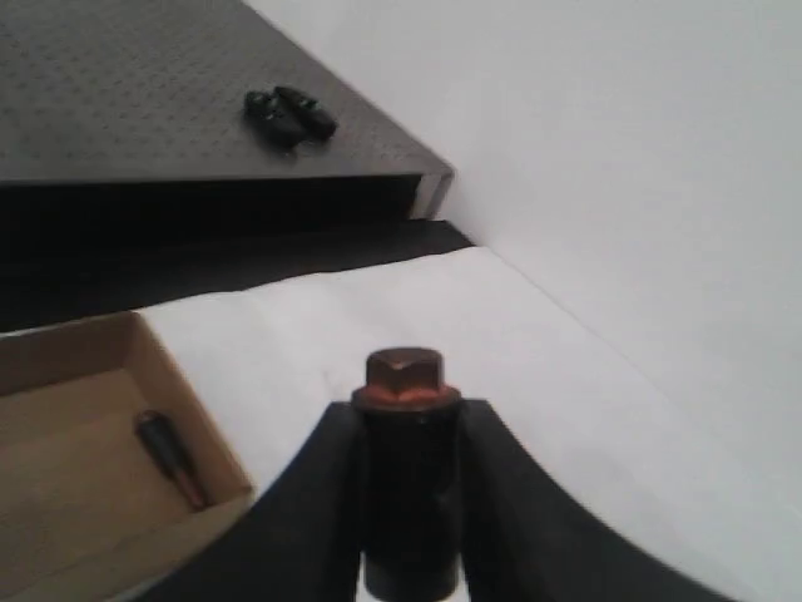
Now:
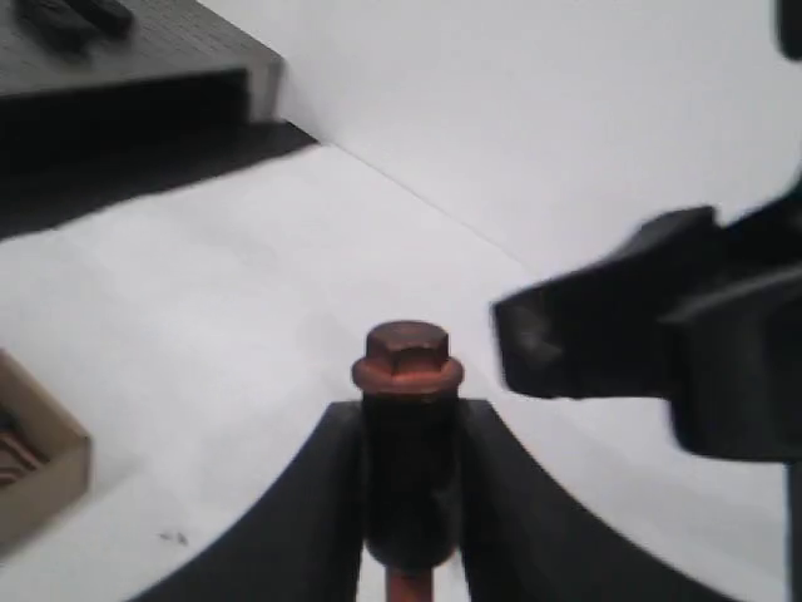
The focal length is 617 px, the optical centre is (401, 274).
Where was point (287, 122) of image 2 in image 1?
[444, 221]
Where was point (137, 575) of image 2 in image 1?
hidden
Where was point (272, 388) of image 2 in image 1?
hidden
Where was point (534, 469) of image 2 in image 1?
on the gripper
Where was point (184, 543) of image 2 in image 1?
hidden
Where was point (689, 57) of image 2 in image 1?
out of view
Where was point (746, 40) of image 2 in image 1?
out of view
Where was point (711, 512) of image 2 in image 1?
out of view
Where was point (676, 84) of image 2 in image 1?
out of view
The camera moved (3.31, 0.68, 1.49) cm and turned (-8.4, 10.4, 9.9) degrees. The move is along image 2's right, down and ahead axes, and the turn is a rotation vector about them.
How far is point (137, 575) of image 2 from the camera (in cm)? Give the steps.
In image 1: hidden, so can't triangulate
Depth by eye ≈ 31.6 cm
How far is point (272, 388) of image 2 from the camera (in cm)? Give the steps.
In image 1: hidden, so can't triangulate
Depth by eye ≈ 43.7 cm
